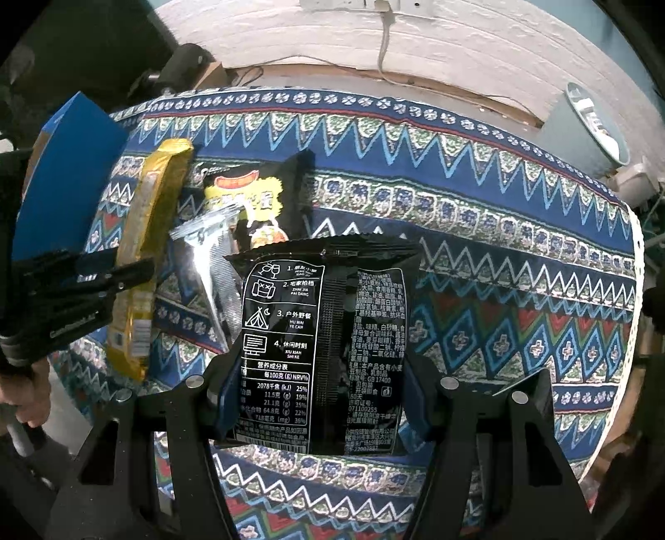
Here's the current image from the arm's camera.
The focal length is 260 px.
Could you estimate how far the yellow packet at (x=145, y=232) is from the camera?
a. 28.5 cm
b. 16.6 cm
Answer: b
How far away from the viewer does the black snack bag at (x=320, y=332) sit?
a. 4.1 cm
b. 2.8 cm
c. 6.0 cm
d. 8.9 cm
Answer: d
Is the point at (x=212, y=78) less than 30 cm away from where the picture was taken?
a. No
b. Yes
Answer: a
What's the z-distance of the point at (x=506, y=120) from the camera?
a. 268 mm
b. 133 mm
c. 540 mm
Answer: c
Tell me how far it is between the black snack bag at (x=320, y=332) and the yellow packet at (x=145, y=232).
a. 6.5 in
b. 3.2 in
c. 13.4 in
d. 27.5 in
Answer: a
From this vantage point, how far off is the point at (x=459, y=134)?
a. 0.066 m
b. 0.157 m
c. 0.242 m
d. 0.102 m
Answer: b
